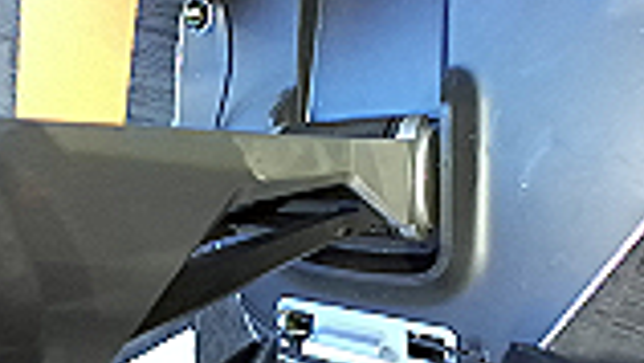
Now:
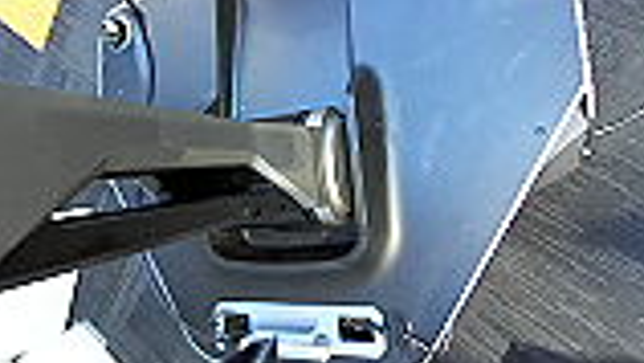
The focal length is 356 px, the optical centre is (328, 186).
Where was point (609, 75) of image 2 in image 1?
out of view
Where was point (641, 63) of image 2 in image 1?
out of view
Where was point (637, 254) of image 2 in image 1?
out of view
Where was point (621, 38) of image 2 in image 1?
out of view
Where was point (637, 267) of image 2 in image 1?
out of view
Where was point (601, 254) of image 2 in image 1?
out of view
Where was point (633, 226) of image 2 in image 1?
out of view
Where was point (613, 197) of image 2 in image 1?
out of view
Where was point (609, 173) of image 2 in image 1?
out of view
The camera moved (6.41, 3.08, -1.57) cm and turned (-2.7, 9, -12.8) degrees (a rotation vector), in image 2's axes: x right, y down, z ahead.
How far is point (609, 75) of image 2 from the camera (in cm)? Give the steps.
Same point in image 1: out of view, so can't triangulate
Depth ≈ 57.8 cm
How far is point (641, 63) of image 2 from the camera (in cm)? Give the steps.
Same point in image 1: out of view, so can't triangulate
Depth ≈ 56.2 cm
